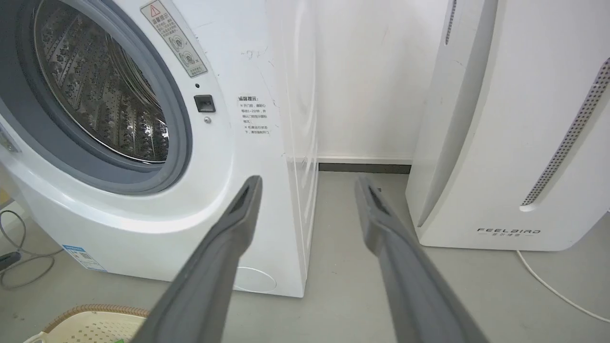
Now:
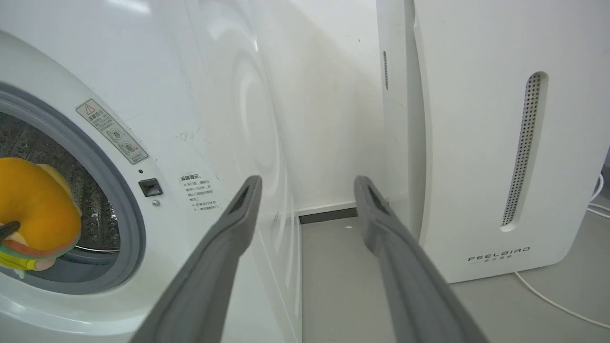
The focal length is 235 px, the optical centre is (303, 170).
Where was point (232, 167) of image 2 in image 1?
[285, 97]
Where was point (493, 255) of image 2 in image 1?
[502, 230]
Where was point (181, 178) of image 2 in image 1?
[239, 98]
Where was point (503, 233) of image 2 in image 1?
[520, 212]
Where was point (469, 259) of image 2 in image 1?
[478, 229]
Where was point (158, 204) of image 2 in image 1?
[209, 121]
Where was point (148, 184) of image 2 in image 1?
[202, 99]
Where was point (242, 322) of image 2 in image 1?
[266, 241]
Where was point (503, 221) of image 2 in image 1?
[525, 201]
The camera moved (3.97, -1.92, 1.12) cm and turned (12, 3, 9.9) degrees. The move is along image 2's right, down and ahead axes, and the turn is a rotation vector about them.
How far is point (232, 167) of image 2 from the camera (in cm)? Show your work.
Match in image 1: (285, 97)
Lens distortion: small
With the camera's turn undone = (285, 97) rotated by (-12, -3, -9.9) degrees = (266, 153)
Parallax in x = 266 − 232 = 34 px
Pixels from centre = 266 − 303 = -37 px
Depth = (focal length × move right − pixels from centre × move ahead) ÷ parallax = (235 × 3.97 − (-37) × 1.12) ÷ 34 = (932.95 − (-41.44)) ÷ 34 = 974.39 ÷ 34 = 28.7 cm
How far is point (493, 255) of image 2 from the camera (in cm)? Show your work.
Match in image 1: (502, 230)
Lens distortion: too large to triangulate
Depth by eye ≈ 53.3 cm
